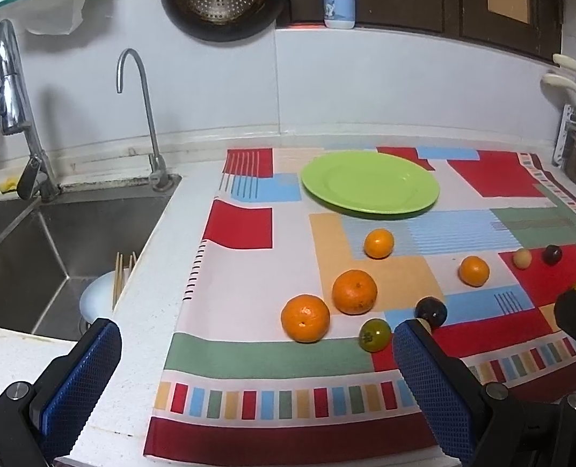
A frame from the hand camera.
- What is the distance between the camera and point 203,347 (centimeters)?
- 26 cm
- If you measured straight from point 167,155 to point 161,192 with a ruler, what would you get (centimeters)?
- 11 cm
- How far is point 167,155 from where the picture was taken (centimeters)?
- 61 cm
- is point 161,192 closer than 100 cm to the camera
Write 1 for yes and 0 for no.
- 1
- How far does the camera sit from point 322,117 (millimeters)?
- 606 mm
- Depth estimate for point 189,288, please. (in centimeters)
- 31 cm
